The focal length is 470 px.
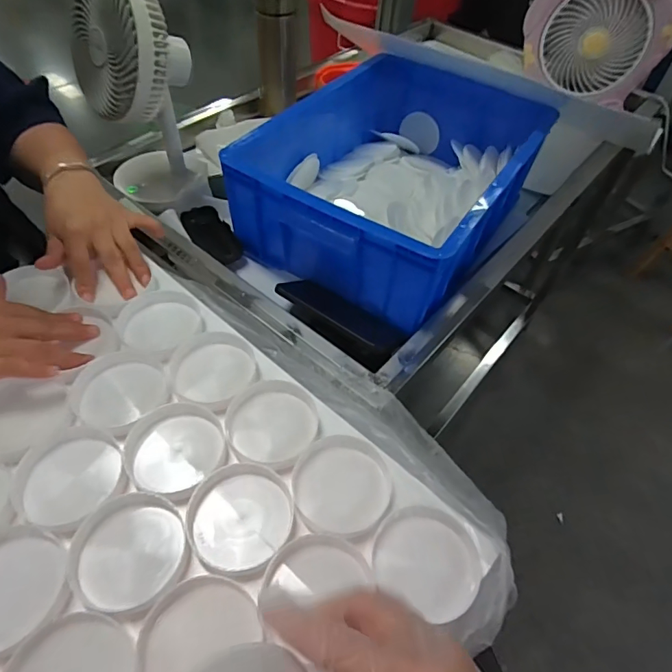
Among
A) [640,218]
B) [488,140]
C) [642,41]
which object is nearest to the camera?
[488,140]

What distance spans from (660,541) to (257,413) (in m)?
1.296

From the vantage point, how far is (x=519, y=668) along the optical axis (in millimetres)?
1041

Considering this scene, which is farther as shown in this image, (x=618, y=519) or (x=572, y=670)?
(x=618, y=519)

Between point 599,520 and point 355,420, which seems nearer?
point 355,420

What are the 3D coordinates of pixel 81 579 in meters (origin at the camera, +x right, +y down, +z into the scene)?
(-0.178, 0.170, 0.328)

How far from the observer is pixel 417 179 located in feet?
2.380

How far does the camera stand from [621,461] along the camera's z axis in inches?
50.43

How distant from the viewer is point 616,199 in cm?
167.2

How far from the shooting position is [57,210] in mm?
469

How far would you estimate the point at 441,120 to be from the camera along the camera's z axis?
2.594 ft

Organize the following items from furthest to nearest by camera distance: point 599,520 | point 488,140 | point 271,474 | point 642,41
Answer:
point 599,520 → point 642,41 → point 488,140 → point 271,474

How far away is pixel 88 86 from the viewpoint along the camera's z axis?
0.596m

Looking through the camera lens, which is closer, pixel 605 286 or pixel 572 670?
pixel 572 670

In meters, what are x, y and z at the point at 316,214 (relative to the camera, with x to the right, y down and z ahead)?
(-0.022, -0.135, 0.517)

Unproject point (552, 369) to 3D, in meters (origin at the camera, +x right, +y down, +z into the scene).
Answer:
(0.866, 0.136, 1.873)

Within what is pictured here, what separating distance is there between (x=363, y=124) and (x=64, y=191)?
0.513m

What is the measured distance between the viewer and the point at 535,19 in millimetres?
908

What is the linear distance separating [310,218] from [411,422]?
0.249 m

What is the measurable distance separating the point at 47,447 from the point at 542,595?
1.174 m

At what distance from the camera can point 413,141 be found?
822 millimetres

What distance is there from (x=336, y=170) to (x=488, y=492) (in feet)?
3.200

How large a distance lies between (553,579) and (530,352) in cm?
93.5
